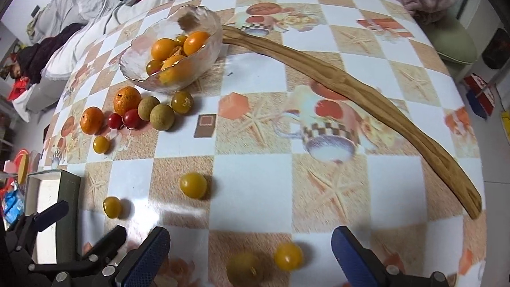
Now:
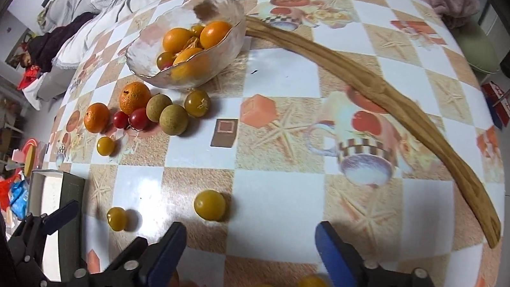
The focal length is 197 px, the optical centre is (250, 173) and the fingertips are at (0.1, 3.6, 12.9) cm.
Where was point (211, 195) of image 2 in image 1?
[195, 177]
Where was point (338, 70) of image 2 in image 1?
[302, 67]
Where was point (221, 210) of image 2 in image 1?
[203, 189]
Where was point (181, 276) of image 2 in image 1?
[170, 255]
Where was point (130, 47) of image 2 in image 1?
[123, 55]
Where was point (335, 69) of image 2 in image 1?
[299, 66]
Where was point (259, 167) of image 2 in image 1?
[235, 151]
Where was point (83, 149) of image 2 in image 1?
[79, 150]
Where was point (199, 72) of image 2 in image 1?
[183, 75]
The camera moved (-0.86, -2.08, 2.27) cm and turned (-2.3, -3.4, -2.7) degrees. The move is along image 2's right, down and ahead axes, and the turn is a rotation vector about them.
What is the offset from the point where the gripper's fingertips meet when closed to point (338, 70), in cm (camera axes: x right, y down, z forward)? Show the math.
In image 1: (302, 67)
Lens distortion: too large to triangulate
Depth by eye: about 14.0 cm
Right of the camera: about 7.5 cm
Down from the camera: about -8.8 cm
Offset = (right, down, depth) - fingertips = (7.5, -8.8, 14.0) - (0.1, 3.6, 12.9) = (7.4, -12.4, 1.1) cm
Would closing now pinch that exact spot? no
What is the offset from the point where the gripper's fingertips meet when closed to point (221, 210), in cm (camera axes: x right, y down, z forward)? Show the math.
In image 1: (203, 189)
Lens distortion: small
Without the rotation = (203, 189) rotated by (2.3, 3.4, 2.7) degrees = (215, 179)
Disparity in y = 179 - 210 = -31 px
Pixels from centre = 179 - 173 = 6 px
Depth = (focal length * move down - pixels from centre * move ahead) / disparity = (197 * (-2.08) - 6 * 2.27) / (-31) = (-409.76 - 13.62) / (-31) = -423.38 / (-31) = 13.7 cm
Right of the camera = (x - centre x) * depth / focal length = (221 - 250) * 13.7 / 197 = -2.0 cm
Down from the camera = (y - centre y) * depth / focal length = (210 - 173) * 13.7 / 197 = 2.6 cm
Offset = (right, down, depth) - fingertips = (-2.0, 2.6, 13.7) - (0.1, 3.6, 12.9) = (-2.1, -1.0, 0.8) cm
Would closing now pinch that exact spot? maybe
